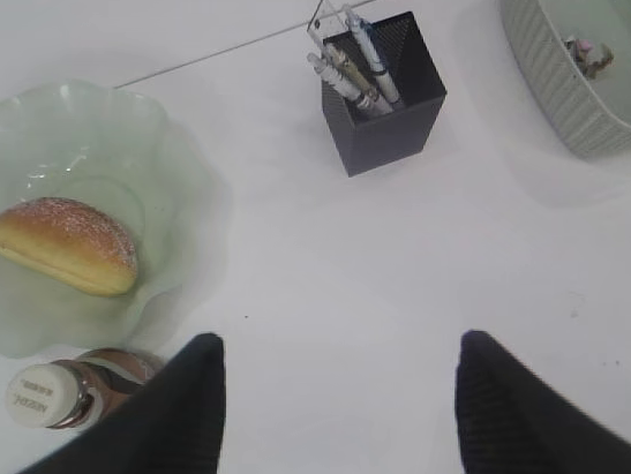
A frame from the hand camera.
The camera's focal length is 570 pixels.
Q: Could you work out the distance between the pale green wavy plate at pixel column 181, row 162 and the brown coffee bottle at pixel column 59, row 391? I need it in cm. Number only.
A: 21.6
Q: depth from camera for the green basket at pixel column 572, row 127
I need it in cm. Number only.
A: 46.0
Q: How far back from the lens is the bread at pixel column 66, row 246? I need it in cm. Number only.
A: 42.3
